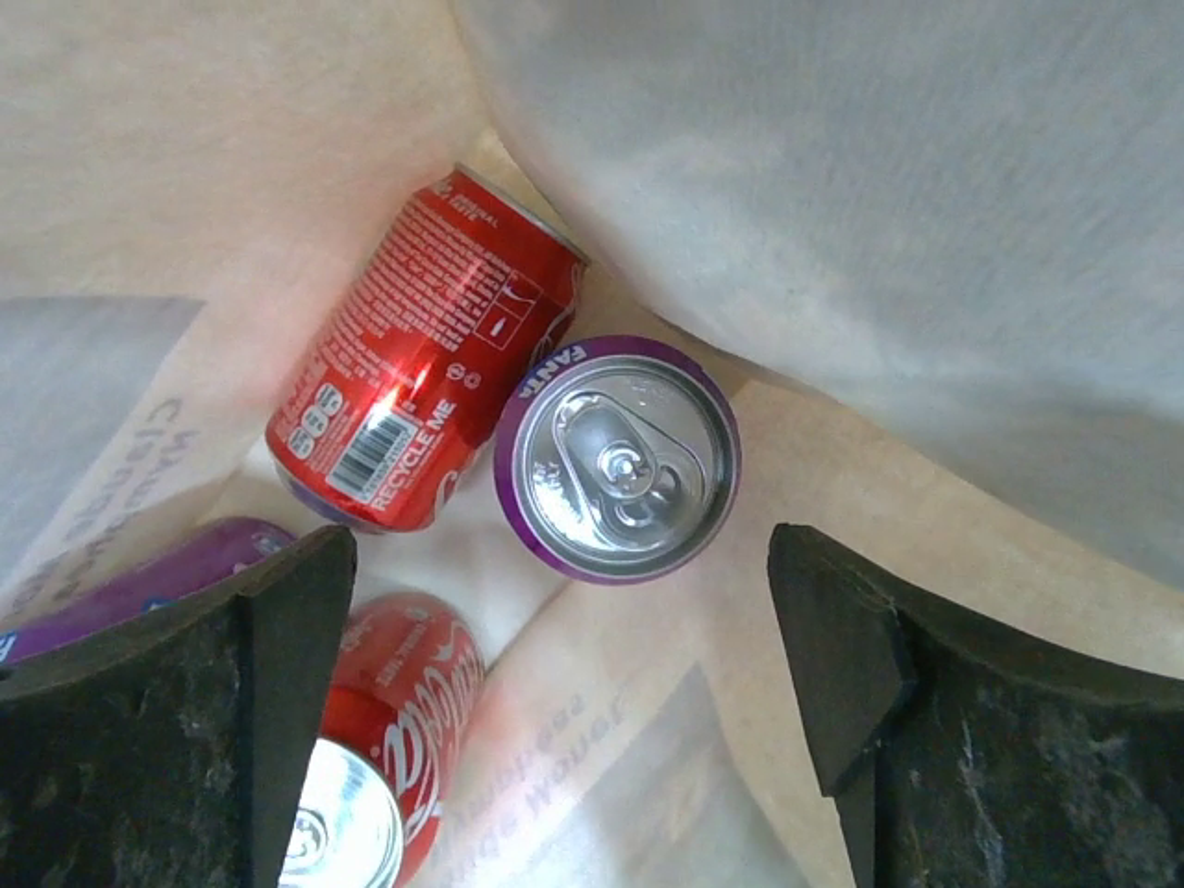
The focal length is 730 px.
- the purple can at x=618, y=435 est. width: 0.061 m
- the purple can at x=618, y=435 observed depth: 0.176 m
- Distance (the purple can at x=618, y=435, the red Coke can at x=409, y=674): 0.103 m
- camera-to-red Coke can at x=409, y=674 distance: 0.218 m
